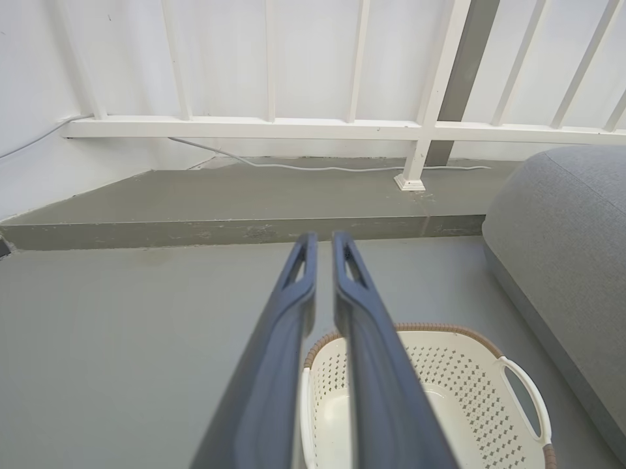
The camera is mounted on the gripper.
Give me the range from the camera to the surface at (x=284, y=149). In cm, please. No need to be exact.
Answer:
102 centimeters from the camera.
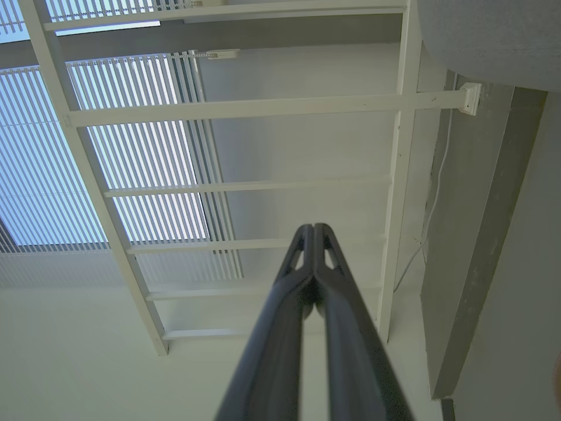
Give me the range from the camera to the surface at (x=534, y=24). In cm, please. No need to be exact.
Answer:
18 centimeters from the camera.
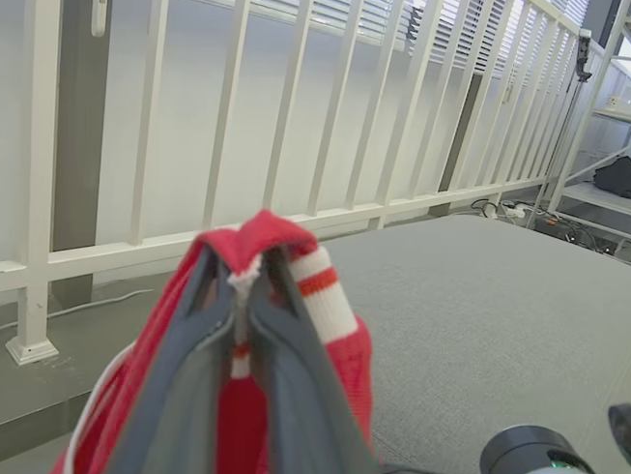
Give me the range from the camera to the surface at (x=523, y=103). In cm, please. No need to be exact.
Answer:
263 centimeters from the camera.
